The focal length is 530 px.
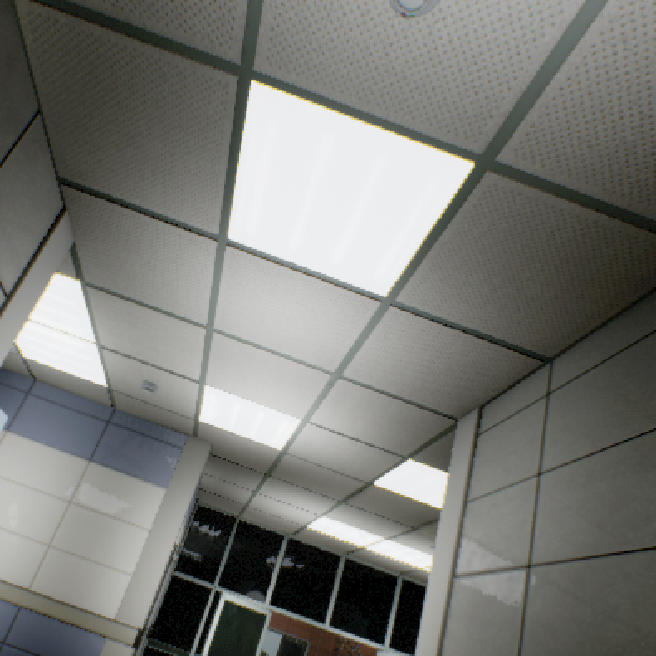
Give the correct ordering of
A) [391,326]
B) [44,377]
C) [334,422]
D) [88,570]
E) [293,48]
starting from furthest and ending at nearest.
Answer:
[44,377] > [88,570] > [334,422] > [391,326] > [293,48]

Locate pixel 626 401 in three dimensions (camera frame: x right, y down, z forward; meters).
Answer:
(1.28, 0.35, 2.51)

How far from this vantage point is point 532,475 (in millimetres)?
2922

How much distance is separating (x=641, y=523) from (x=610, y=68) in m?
1.58

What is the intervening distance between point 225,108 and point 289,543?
8051 millimetres

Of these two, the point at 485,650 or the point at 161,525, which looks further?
the point at 161,525

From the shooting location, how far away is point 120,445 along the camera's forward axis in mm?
5730

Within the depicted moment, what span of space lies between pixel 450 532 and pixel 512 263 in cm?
176

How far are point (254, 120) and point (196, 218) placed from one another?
75cm

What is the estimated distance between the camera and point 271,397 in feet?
15.0

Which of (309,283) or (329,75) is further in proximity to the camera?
(309,283)

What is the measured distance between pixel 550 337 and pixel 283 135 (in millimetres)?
1771

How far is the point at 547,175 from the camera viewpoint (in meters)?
2.32

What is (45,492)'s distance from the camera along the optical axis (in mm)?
5244

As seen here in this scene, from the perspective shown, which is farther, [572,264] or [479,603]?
[479,603]

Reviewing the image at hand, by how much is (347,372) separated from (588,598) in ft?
6.93

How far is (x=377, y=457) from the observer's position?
506 centimetres

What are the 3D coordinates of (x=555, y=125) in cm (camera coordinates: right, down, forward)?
(78, -69, 216)

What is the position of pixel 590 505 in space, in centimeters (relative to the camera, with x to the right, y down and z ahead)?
(112, 79, 241)

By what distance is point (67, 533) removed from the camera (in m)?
5.10

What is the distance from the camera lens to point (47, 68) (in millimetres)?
2407

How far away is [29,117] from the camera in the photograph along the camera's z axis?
2546 mm

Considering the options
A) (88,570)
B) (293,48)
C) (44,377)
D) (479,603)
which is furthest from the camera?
(44,377)
